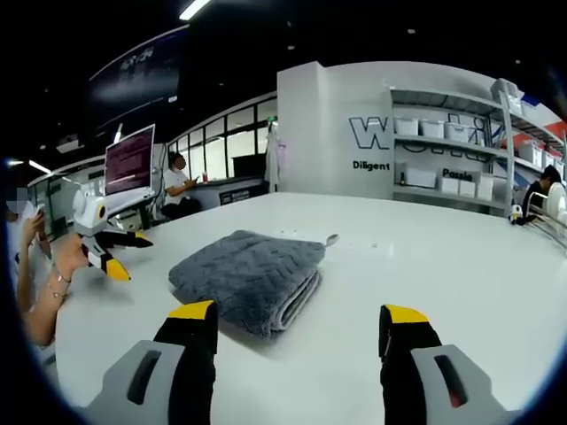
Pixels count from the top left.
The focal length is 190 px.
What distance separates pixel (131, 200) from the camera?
Depth: 41.9 cm.
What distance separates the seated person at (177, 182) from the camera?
Depth: 214.4 cm.
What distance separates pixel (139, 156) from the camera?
Depth: 46.9 cm.
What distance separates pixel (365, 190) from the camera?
Depth: 241.8 cm.
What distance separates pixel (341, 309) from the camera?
Depth: 21.1 cm.
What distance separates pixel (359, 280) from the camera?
Depth: 26.7 cm.
